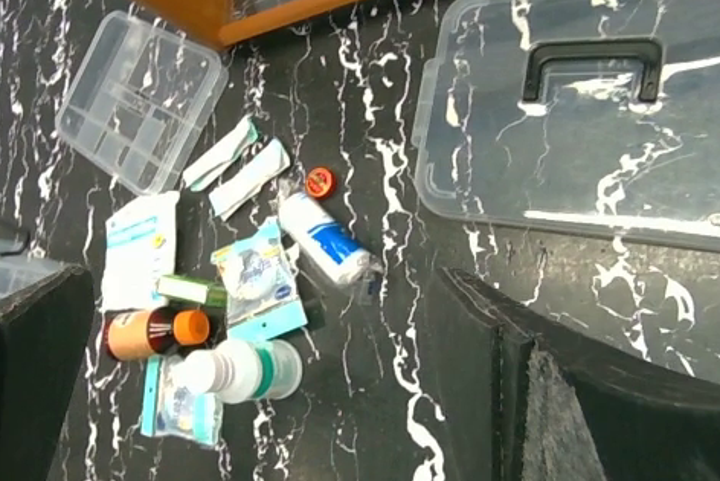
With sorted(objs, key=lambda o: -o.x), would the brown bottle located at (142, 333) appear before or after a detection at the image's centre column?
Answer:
After
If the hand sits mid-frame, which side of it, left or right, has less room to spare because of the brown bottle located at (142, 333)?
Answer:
Left
